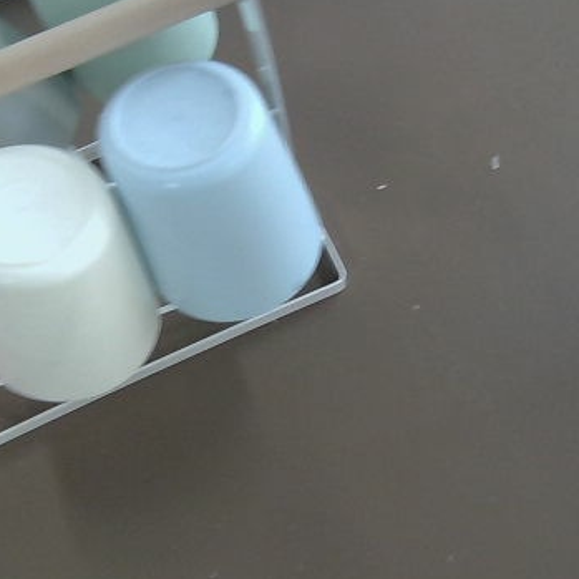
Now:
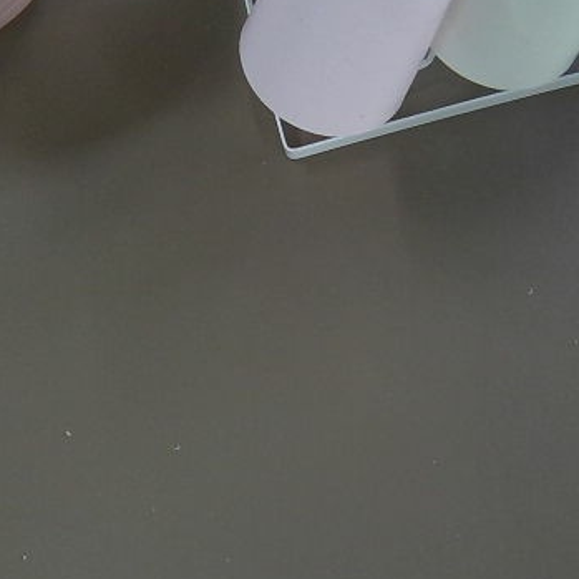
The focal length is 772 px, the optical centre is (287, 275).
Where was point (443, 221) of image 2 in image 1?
[107, 513]
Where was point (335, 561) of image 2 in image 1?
out of view
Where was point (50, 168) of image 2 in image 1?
out of view
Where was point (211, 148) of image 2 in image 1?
out of view
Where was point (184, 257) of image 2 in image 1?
out of view
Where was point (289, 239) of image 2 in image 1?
out of view
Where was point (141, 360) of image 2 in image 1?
out of view
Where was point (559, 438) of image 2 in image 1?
out of view
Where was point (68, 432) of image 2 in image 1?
out of view
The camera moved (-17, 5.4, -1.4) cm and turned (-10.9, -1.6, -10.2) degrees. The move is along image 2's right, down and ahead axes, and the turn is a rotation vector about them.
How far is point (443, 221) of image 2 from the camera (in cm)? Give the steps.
Match in image 1: (107, 513)
Lens distortion: small
With the camera's turn undone = (107, 513) rotated by (10.9, 1.6, 10.2) degrees = (111, 327)
Parallax in x = 111 - 443 = -332 px
Pixels from centre = 111 - 287 = -176 px
Depth = (focal length * move right - pixels from centre * move ahead) / parallax = (772 * (-17) - (-176) * (-1.4)) / (-332) = (-13124 - 246.4) / (-332) = -13370.4 / (-332) = 40.3 cm
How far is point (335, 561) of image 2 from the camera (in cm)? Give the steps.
Match in image 1: out of view, so can't triangulate
Depth by eye ~ 38.2 cm
